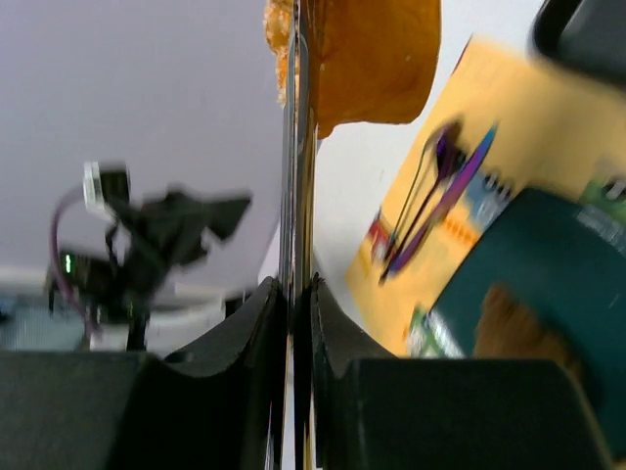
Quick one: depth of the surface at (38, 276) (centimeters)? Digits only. 89.3
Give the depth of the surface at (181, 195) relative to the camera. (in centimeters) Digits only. 48.5
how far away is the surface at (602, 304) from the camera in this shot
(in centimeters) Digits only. 26.1
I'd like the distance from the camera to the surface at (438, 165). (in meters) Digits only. 0.440
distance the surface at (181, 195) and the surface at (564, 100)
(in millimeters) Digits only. 419
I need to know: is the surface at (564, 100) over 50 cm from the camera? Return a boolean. false
